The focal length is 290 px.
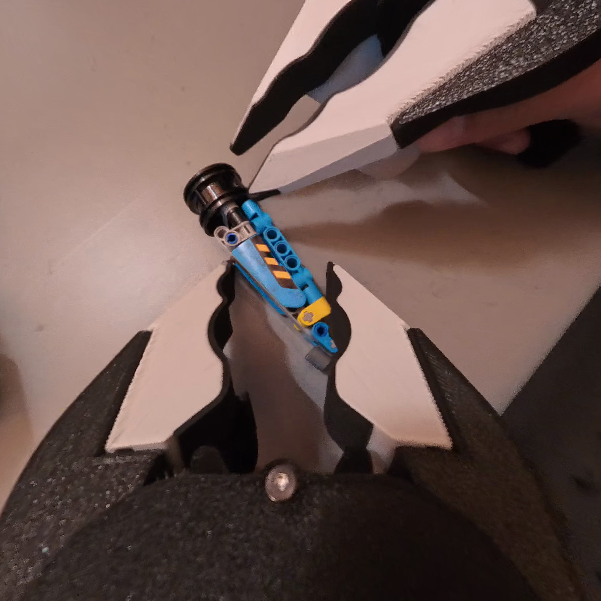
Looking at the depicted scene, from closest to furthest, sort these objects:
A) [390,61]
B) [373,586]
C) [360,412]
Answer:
[373,586] < [360,412] < [390,61]

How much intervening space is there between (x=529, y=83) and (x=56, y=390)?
212 millimetres

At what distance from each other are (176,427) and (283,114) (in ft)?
0.426

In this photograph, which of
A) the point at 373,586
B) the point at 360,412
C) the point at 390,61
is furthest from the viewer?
the point at 390,61

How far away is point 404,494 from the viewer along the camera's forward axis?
52mm

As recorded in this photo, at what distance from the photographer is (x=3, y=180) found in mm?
152

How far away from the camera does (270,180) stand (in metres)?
0.121

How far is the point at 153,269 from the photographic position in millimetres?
150

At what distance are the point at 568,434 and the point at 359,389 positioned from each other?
0.385ft

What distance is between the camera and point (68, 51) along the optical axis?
0.172m

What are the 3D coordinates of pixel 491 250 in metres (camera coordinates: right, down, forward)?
(0.103, -0.028, 0.165)

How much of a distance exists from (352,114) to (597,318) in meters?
0.155

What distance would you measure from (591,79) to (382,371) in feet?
0.368

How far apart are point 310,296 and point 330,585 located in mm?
96

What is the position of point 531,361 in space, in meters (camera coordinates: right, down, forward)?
(0.115, 0.030, 0.155)

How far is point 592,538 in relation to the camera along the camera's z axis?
0.122 metres

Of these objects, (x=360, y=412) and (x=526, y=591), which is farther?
(x=360, y=412)

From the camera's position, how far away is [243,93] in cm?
17.5

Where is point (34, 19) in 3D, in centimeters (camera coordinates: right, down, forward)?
(-17.2, -18.2, 17.5)

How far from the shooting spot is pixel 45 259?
0.479ft

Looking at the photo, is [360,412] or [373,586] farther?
[360,412]

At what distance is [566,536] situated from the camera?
120 millimetres

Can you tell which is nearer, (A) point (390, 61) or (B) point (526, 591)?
(B) point (526, 591)
